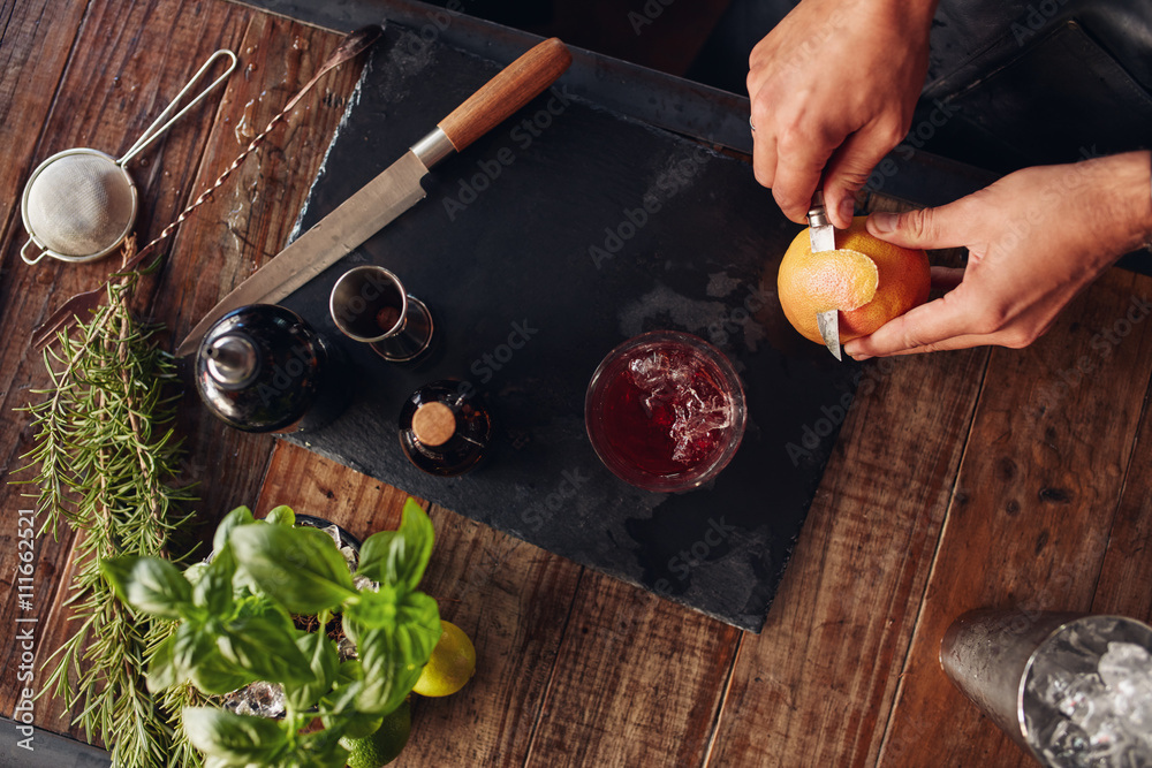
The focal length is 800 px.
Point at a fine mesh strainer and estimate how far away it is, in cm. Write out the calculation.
Location: (96, 189)
Edge pixels: (24, 260), (232, 53)
Span in pixels = √((232 − 24)² + (260 − 53)²) = 293 px
Actual span ≈ 18.9 cm
Distance = focal length × actual span ÷ span in pixels = 800 × 18.9 ÷ 293 = 51.6 cm
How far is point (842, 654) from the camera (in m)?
0.508
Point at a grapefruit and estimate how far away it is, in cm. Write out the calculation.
Location: (850, 282)
Edge pixels: (777, 289), (929, 274)
Span in pixels = √((929 − 777)² + (289 − 274)²) = 153 px
Actual span ≈ 8.0 cm
Distance = focal length × actual span ÷ span in pixels = 800 × 8.0 ÷ 153 = 41.8 cm
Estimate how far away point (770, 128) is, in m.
0.415
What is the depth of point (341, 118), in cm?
52.1
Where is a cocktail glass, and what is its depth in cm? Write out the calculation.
Location: (665, 411)
Edge pixels: (599, 366), (732, 456)
Span in pixels = √((732 − 599)² + (456 − 366)²) = 161 px
Actual span ≈ 9.2 cm
Distance = focal length × actual span ÷ span in pixels = 800 × 9.2 ÷ 161 = 45.7 cm
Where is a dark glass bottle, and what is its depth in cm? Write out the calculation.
Location: (268, 372)
Edge pixels: (201, 346), (347, 402)
Span in pixels = √((347 − 201)² + (402 − 346)²) = 156 px
Actual span ≈ 8.1 cm
Distance = focal length × actual span ÷ span in pixels = 800 × 8.1 ÷ 156 = 41.5 cm
